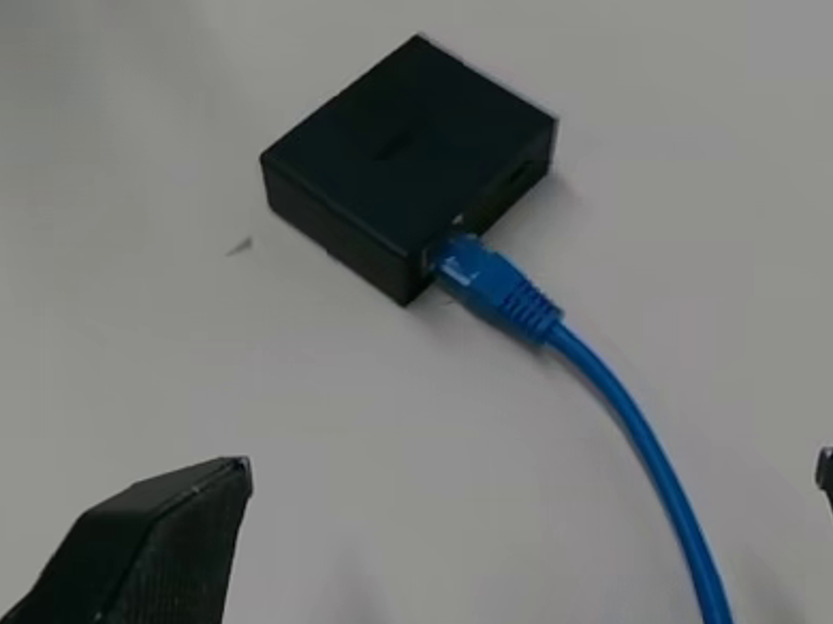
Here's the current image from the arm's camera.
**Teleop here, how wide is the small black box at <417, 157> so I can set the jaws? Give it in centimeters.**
approximately 5.4 cm

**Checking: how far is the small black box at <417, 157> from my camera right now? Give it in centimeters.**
approximately 18.3 cm

